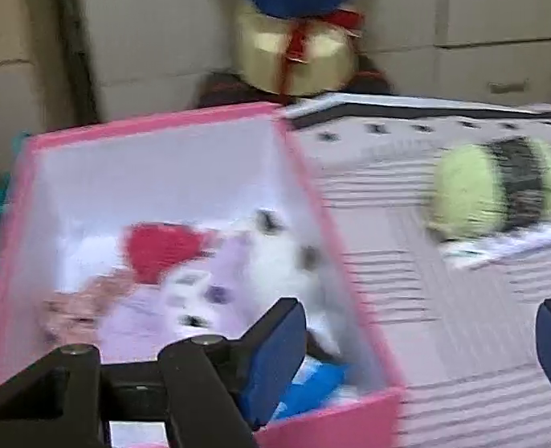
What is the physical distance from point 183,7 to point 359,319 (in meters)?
0.92

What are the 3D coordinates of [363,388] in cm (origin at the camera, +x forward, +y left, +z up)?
(33.3, -4.7, -9.4)

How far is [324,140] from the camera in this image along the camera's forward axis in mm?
644

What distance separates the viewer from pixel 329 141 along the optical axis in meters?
0.64

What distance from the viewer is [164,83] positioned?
1.16 m

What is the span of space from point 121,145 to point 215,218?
0.355 feet

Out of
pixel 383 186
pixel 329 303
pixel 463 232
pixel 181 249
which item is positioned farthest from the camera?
pixel 383 186

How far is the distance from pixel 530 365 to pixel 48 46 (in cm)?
123.4

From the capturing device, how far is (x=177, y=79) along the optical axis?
1.16m

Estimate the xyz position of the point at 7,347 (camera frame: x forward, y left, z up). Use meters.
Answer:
(0.318, 0.158, -0.072)

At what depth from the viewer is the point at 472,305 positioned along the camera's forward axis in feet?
1.45

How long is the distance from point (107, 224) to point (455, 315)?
30.1 centimetres

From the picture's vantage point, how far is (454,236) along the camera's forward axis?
478 mm

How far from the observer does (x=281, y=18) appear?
88.7cm

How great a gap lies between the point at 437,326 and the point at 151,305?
207mm

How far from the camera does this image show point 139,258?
1.432 feet

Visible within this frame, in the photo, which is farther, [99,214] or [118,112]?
[118,112]

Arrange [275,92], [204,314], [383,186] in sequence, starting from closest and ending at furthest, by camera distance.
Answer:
[204,314]
[383,186]
[275,92]

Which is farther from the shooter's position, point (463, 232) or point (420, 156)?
point (420, 156)

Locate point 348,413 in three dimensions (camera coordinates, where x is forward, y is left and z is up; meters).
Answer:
(0.257, -0.029, -0.084)

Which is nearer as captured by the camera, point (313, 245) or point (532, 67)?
point (313, 245)

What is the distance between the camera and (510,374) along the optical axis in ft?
1.26

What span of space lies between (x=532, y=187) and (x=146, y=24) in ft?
2.80
